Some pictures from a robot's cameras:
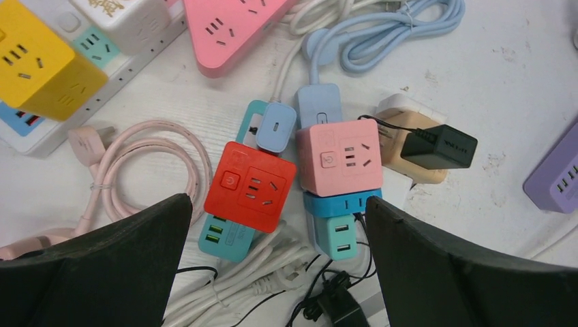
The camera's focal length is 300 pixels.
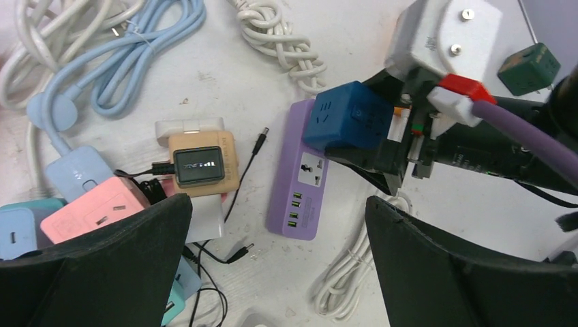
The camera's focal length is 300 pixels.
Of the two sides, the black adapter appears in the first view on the right.
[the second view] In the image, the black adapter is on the left.
